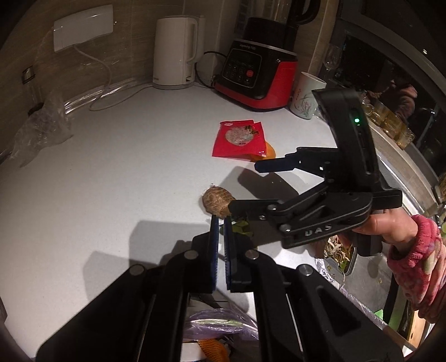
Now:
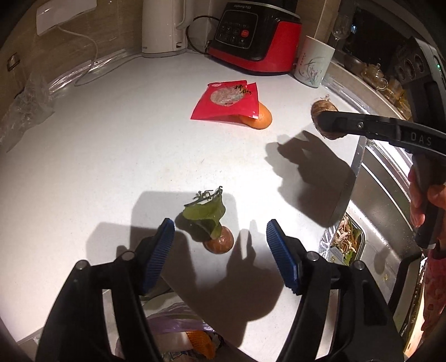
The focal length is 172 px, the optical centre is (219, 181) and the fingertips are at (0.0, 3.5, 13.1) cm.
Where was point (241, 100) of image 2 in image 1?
[252, 141]
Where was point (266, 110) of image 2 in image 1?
[270, 147]
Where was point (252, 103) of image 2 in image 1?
[261, 143]
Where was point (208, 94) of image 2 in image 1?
[223, 134]
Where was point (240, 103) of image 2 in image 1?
[251, 143]
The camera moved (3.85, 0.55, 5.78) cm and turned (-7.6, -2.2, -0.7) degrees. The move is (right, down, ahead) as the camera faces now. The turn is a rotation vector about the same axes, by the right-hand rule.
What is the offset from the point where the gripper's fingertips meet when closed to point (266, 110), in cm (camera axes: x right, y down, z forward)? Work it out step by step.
Match in image 1: (270, 147)
Lens distortion: too large to triangulate
Depth ≈ 22.4 cm
Right of the camera ≈ 6.6 cm
Down from the camera ≈ -10.2 cm
Offset = (right, down, depth) - fingertips = (6.6, -10.2, 22.4) - (0.0, 3.5, 13.1) = (6.6, -13.7, 9.3) cm
Between the fingers? no
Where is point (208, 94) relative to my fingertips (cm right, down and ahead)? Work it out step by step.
Match in image 1: (223, 134)
Lens distortion: small
Without the rotation = (223, 134) rotated by (7.6, 2.2, 0.7) degrees = (231, 108)
Disparity in x = 231 - 208 = 23 px
Pixels from centre = 231 - 219 = 12 px
Depth = (focal length * move right - pixels from centre * move ahead) / disparity = (172 * 3.85 - 12 * 5.78) / 23 = (662.2 - 69.36) / 23 = 592.84 / 23 = 25.8 cm
Right of the camera ≈ -1.8 cm
Down from the camera ≈ -14.3 cm
Offset = (right, down, depth) - fingertips = (-1.8, -14.3, 25.8) - (0.0, 3.5, 13.1) = (-1.8, -17.8, 12.7) cm
Between the fingers? no
